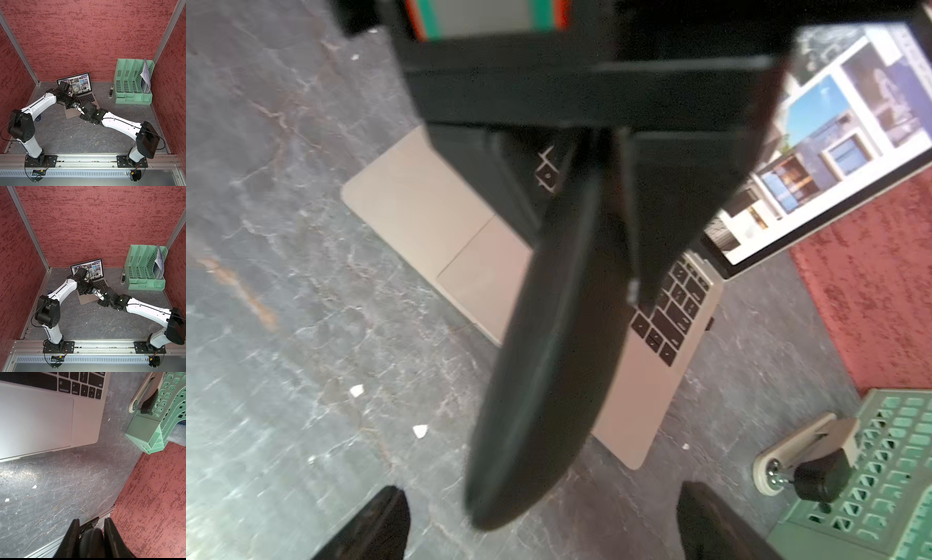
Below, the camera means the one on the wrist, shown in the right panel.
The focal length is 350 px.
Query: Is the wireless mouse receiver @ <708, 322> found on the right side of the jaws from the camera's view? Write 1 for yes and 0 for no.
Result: 1
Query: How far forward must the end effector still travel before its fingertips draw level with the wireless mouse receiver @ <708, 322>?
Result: Around 25.6 cm.
